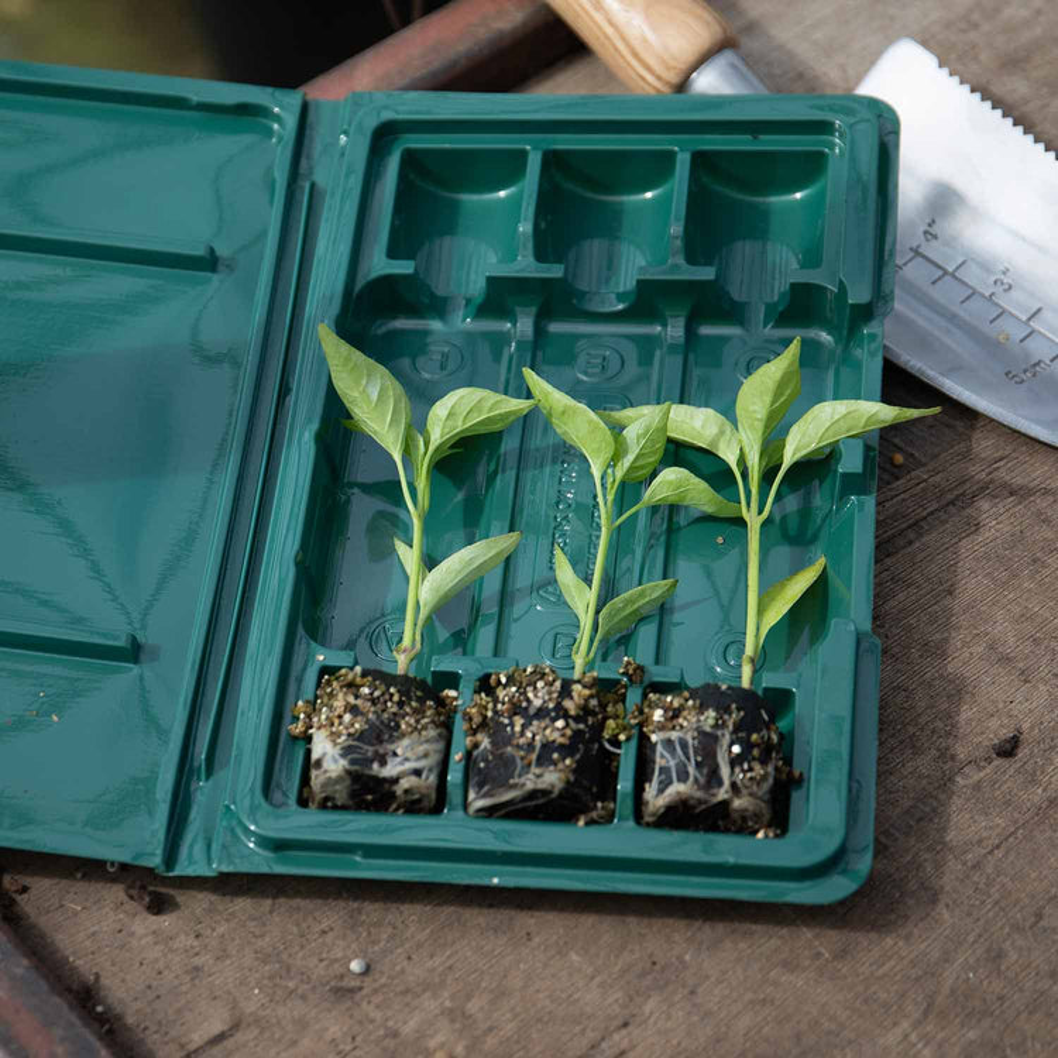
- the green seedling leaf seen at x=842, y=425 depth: 548 millimetres.
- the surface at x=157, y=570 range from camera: 569 millimetres.
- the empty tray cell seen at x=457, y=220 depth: 639 millimetres.
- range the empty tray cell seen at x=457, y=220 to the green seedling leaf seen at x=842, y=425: 154 millimetres.
